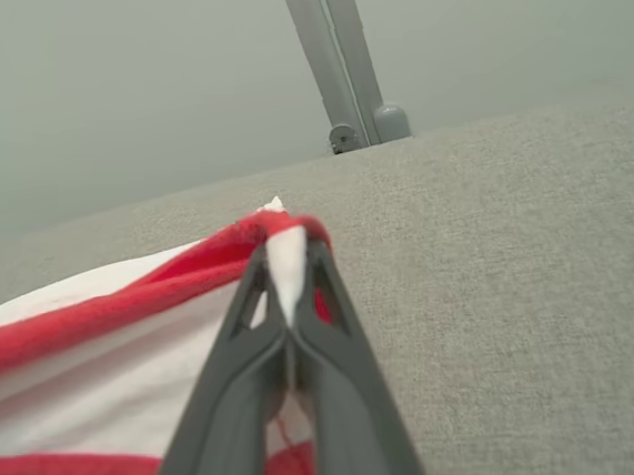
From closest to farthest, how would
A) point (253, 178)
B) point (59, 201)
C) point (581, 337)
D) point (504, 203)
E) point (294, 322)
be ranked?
point (294, 322) → point (581, 337) → point (504, 203) → point (253, 178) → point (59, 201)

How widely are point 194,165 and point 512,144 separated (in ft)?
1.756

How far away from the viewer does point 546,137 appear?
12.69 inches

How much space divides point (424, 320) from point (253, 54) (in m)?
0.523

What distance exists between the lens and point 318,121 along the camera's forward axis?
0.718m

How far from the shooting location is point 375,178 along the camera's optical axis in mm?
343

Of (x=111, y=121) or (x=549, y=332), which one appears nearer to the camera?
(x=549, y=332)

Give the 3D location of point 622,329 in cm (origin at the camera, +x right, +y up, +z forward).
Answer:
(10.8, -3.2, 20.4)

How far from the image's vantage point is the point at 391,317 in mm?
239

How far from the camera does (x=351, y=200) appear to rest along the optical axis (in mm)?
327

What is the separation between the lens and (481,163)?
0.321m

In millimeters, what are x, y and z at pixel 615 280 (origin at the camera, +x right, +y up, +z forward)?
(115, -16, 221)

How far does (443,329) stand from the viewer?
0.226 meters

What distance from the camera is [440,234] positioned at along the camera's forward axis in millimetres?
273

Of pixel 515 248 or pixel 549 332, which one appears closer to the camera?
pixel 549 332

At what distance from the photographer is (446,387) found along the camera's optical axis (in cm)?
20.5

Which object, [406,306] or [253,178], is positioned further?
[253,178]

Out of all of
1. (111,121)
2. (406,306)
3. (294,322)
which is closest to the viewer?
(294,322)

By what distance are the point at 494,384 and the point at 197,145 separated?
628 millimetres

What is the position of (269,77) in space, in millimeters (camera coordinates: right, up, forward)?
(-60, 204, 684)

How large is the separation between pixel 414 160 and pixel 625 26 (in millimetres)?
422

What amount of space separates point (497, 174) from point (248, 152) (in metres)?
0.500

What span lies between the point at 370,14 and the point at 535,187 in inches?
16.64
